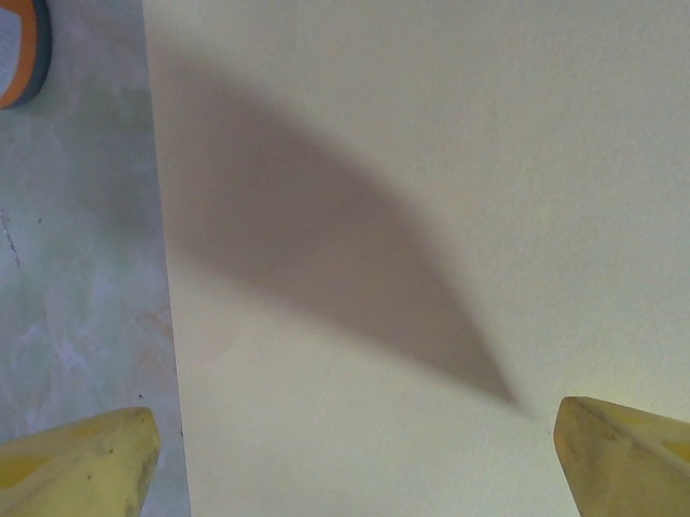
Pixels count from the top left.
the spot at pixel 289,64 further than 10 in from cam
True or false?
False.
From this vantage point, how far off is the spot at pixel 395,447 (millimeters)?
The spot at pixel 395,447 sits about 117 mm away.
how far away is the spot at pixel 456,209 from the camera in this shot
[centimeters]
Approximately 10.2 cm.
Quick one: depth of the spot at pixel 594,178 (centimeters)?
It's 9.0 cm away.
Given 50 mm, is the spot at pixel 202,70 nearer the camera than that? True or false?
False.
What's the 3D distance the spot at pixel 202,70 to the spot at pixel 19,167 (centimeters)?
Looks like 10.0 cm.
